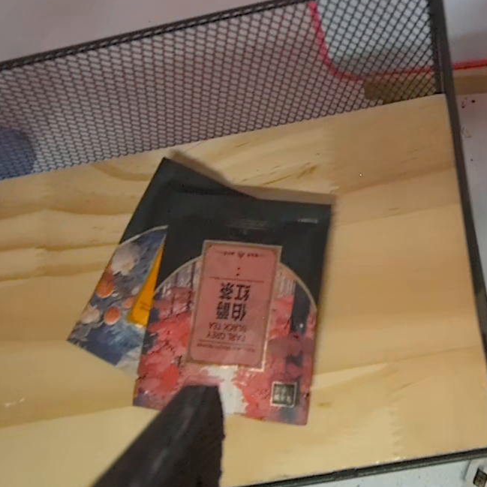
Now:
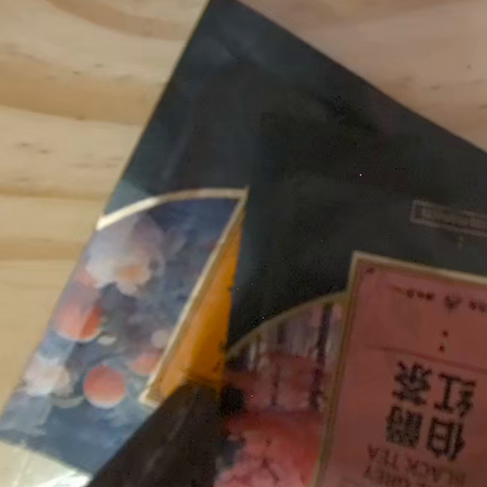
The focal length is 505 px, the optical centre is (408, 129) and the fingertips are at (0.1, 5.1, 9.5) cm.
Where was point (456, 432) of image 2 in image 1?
[242, 308]
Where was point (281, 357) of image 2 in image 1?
[175, 289]
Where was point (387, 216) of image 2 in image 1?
[218, 225]
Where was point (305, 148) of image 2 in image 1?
[191, 206]
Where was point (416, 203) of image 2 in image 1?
[229, 219]
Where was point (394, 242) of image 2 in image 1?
[220, 234]
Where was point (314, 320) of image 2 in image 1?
[188, 270]
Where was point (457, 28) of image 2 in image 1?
[251, 157]
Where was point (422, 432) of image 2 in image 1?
[229, 311]
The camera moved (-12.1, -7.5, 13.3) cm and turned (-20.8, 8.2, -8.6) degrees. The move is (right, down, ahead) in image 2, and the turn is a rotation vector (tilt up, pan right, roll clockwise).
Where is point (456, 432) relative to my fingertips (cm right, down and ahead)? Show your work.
Same point in image 1: (242, 308)
Lens distortion: small
Without the rotation = (242, 308) rotated by (20.8, -8.2, 8.6) degrees = (156, 91)
Parallax in y = 91 - 432 = -341 px
Pixels from centre = 91 - 129 = -38 px
Depth = (focal length × move down - pixels from centre × move ahead) / parallax = (505 × (-7.5) - (-38) × 13.3) / (-341) = (-3787.5 - (-505.4)) / (-341) = -3282.1 / (-341) = 9.6 cm
Right of the camera ≈ 0.9 cm
Down from the camera ≈ 5.4 cm
Offset = (right, down, depth) - fingertips = (0.9, 5.4, 9.6) - (0.1, 5.1, 9.5) = (0.8, 0.3, 0.1) cm
Between the fingers? yes
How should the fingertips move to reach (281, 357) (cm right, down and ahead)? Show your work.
Same point in image 1: (175, 289)
Lens distortion: small
Without the rotation = (175, 289) rotated by (20.8, -8.2, 8.6) degrees = (82, 63)
Parallax in y = 63 - 357 = -294 px
Pixels from centre = 63 - 129 = -66 px
Depth = (focal length × move down - pixels from centre × move ahead) / parallax = (505 × (-7.5) - (-66) × 13.3) / (-294) = (-3787.5 - (-877.8)) / (-294) = -2909.7 / (-294) = 9.9 cm
Right of the camera ≈ -2.5 cm
Down from the camera ≈ 4.2 cm
Offset = (right, down, depth) - fingertips = (-2.5, 4.2, 9.9) - (0.1, 5.1, 9.5) = (-2.6, -0.9, 0.4) cm
Between the fingers? maybe
